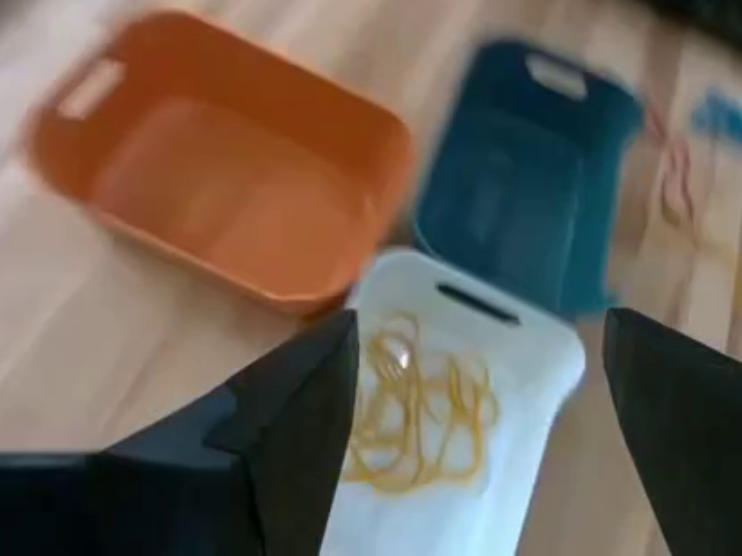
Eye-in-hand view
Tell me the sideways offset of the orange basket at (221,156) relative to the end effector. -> To be in line with the orange basket, the fingertips should slide 0.168 meters to the left.
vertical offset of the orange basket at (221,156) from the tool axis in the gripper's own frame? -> The TCP, moving up or down in the tool frame to center on the orange basket at (221,156), needs to go 0.035 meters down.
